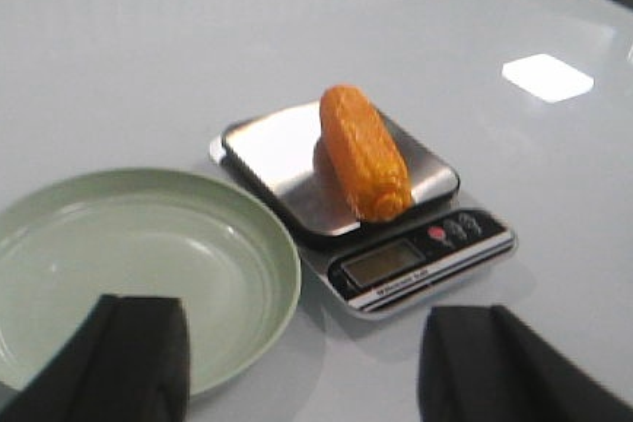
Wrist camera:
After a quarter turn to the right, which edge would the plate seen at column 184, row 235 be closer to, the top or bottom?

top

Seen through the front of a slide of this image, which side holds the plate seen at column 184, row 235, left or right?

left

